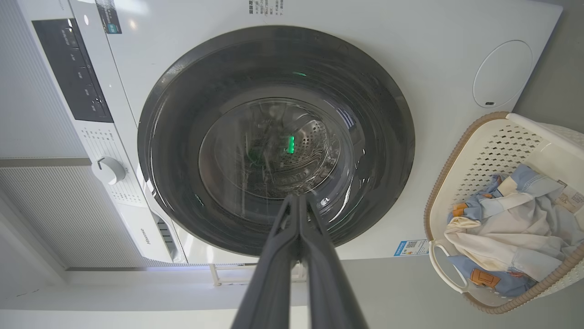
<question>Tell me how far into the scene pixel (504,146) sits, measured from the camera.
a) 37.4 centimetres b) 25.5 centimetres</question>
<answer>a) 37.4 centimetres</answer>
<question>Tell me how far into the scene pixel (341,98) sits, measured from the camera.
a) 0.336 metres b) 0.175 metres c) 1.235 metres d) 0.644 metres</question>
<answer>a) 0.336 metres</answer>
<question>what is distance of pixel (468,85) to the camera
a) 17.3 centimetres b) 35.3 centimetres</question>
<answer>b) 35.3 centimetres</answer>
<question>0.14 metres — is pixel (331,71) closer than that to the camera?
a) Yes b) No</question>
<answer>b) No</answer>
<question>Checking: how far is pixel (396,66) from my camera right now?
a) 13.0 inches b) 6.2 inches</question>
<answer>a) 13.0 inches</answer>
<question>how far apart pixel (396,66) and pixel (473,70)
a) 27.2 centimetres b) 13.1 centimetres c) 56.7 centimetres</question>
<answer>b) 13.1 centimetres</answer>
